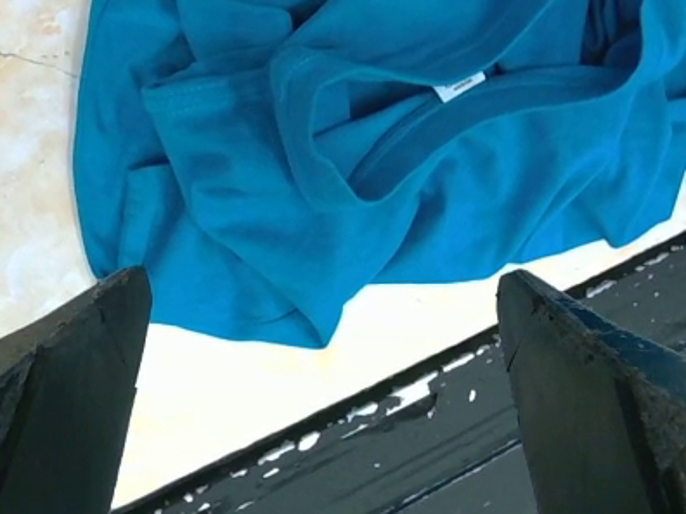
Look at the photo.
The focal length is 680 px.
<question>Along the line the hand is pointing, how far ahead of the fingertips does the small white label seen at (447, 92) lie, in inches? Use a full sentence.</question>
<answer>The forward offset of the small white label seen at (447, 92) from the gripper's fingertips along the approach axis is 5.9 in.</answer>
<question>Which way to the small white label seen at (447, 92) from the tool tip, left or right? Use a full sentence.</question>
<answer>Measured against the claw, the small white label seen at (447, 92) lies right.</answer>
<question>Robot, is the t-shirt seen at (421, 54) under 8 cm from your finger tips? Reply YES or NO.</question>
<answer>NO</answer>
